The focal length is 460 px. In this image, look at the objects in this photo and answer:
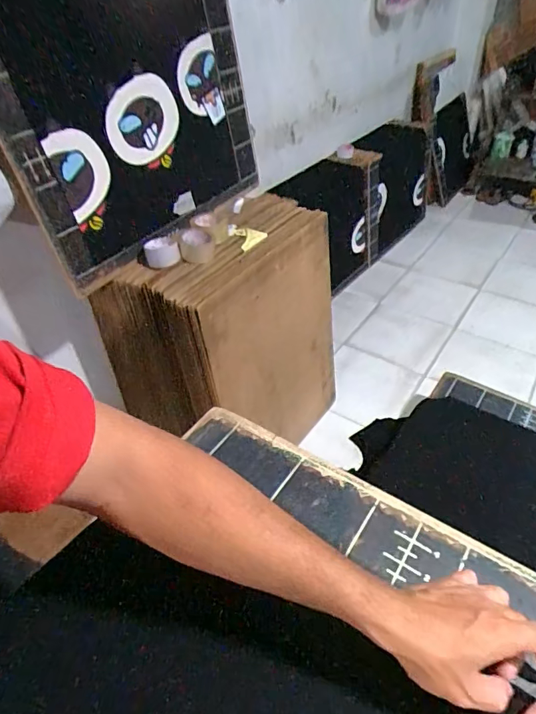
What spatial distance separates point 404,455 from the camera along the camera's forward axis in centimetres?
165.1

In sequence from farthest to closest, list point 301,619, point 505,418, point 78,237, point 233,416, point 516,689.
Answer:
point 505,418, point 78,237, point 233,416, point 301,619, point 516,689

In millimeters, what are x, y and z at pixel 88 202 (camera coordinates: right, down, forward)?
(-414, -356, 1051)

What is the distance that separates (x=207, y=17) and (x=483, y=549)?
1479mm

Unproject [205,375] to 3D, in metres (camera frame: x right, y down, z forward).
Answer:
(-0.162, 0.049, 1.176)

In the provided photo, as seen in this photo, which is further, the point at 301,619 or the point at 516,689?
the point at 301,619

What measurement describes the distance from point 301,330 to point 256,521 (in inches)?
52.79

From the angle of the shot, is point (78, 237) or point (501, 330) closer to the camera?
point (78, 237)

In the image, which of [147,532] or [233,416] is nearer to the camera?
[147,532]

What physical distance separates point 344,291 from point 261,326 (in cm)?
123.6

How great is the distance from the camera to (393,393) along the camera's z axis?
6.236ft

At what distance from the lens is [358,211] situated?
2406 mm

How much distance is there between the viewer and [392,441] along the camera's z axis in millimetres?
1670

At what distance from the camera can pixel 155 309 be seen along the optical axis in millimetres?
1163

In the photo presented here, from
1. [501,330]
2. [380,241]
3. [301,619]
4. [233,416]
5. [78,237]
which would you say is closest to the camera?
[301,619]

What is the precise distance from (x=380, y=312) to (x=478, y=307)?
0.530 m

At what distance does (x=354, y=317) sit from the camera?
90.13 inches

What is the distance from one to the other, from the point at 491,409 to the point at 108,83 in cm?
147.6

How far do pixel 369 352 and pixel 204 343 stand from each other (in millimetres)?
1163

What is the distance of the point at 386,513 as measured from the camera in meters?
0.504

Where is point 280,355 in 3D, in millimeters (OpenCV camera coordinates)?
(49, -6, 1722)

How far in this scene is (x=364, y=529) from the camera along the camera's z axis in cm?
49.2

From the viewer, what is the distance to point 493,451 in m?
1.537
